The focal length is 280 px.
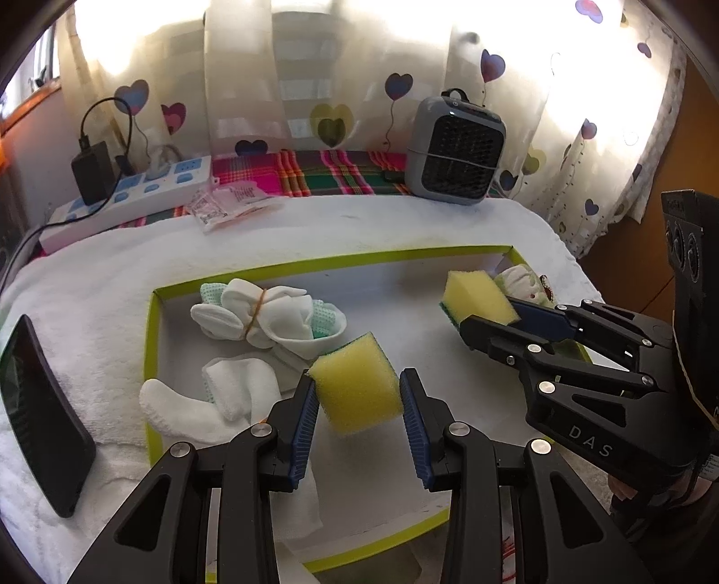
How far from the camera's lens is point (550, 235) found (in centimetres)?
32.3

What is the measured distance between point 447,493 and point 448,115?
329mm

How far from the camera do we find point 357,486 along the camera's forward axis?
0.12 metres

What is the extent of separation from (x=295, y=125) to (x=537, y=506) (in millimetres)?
427

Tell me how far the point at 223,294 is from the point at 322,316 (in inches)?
2.10

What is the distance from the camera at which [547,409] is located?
82 millimetres

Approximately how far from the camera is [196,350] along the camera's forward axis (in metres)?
0.14

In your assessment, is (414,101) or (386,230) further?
(414,101)

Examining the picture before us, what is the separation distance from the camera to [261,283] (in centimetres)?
15.3

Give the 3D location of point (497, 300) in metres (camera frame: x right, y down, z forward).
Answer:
(0.084, -0.003, 0.153)

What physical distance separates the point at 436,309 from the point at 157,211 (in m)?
0.29

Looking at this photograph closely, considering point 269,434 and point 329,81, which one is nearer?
point 269,434

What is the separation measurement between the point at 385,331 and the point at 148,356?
13.9 centimetres

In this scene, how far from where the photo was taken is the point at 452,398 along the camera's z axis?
0.16 metres

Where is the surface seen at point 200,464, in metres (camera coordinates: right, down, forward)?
(-0.047, 0.047, 0.062)

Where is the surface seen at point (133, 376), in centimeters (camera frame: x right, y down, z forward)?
(-13.8, 4.3, 12.4)

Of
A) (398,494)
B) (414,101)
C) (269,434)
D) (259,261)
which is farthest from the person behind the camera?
(414,101)

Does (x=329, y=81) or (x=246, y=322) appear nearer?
(x=246, y=322)

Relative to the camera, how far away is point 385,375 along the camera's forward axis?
11.2 centimetres

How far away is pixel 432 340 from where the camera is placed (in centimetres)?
17.9

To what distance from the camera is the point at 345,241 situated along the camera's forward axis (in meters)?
0.23

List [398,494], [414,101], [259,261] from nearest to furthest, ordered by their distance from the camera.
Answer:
[398,494], [259,261], [414,101]

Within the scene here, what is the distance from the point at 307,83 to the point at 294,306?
32.2cm
